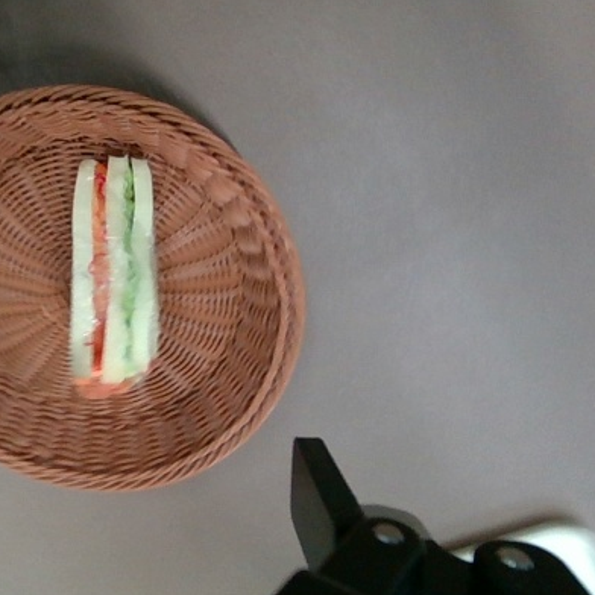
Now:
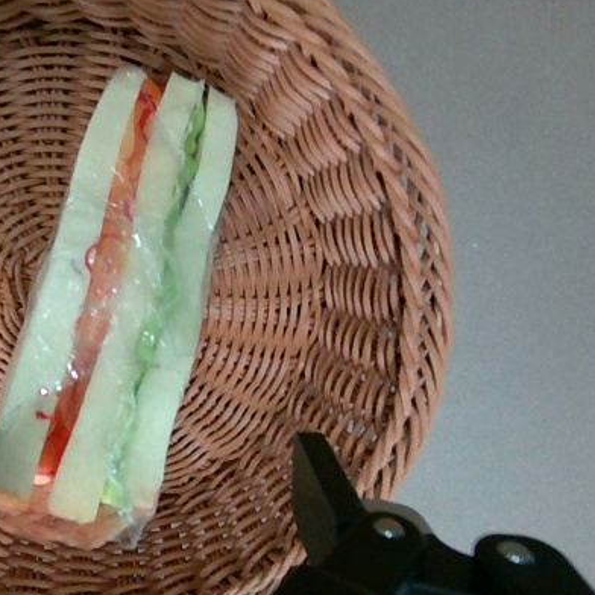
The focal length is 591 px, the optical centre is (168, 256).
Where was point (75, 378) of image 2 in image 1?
[98, 324]
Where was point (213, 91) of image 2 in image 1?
[133, 159]
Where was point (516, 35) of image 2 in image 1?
[296, 68]
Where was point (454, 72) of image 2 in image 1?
[269, 98]
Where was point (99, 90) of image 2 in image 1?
[75, 176]
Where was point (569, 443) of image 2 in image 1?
[424, 289]
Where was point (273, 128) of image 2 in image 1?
[176, 165]
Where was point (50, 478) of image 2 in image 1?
[99, 371]
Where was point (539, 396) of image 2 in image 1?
[394, 266]
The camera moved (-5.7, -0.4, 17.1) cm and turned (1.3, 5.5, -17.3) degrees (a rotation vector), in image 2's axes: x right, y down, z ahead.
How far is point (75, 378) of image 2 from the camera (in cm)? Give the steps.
Same point in image 1: (98, 324)
Lens distortion: small
Without the rotation = (98, 324) rotated by (-1.3, -5.5, 17.3) degrees = (21, 306)
Disparity in y = 306 − 378 = -72 px
Pixels from centre = 306 − 256 = 50 px
Depth = (focal length × move down − pixels from centre × move ahead) / disparity = (591 × (-0.4) − 50 × 17.1) / (-72) = (-236.4 − 855) / (-72) = -1091.4 / (-72) = 15.2 cm
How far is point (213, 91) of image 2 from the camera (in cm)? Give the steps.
Same point in image 1: (133, 159)
Lens distortion: small
Without the rotation = (133, 159) rotated by (-1.3, -5.5, 17.3) degrees = (105, 157)
Disparity in x = 105 − 213 = -108 px
Pixels from centre = 105 − 168 = -63 px
Depth = (focal length × move right − pixels from centre × move ahead) / disparity = (591 × (-5.7) − (-63) × 17.1) / (-108) = (-3368.7 − (-1077.3)) / (-108) = -2291.4 / (-108) = 21.2 cm
